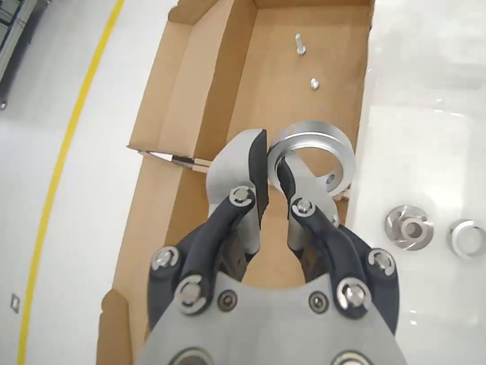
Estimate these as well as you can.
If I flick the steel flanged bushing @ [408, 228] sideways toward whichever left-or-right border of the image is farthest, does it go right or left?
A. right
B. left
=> B.
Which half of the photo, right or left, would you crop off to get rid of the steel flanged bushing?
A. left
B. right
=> B.
